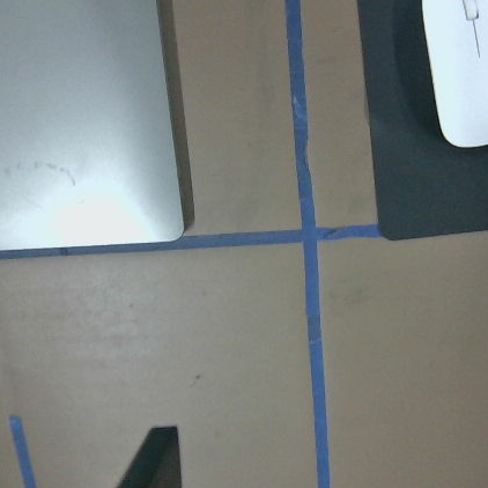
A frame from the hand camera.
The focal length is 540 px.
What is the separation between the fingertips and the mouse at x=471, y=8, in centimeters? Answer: 27.7 centimeters
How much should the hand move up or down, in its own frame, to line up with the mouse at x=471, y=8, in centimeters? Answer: up 18.0 centimeters
